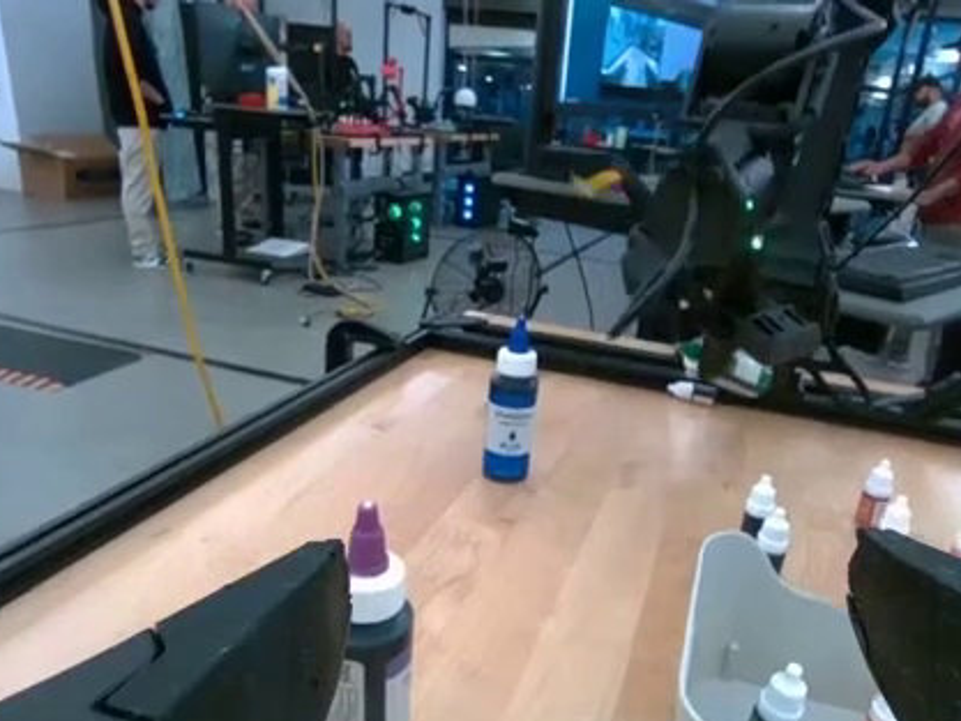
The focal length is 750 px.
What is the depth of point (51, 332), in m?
2.781
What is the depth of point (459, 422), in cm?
60.2
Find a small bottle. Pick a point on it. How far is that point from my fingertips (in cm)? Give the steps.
Where the fingertips would meet: at (593, 552), depth ≈ 11.0 cm
Small bottle: at (515, 372), depth ≈ 49.2 cm
Ahead = object depth - fingertip depth = 49.2 - 11.0 = 38.2 cm
Right of the fingertips ≈ -1.6 cm
Down from the fingertips ≈ -5.2 cm
Distance = sqrt(ahead^2 + right^2 + down^2) = sqrt(38.2^2 + (-1.6)^2 + (-5.2)^2) = 38.6 cm
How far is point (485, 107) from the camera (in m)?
4.178
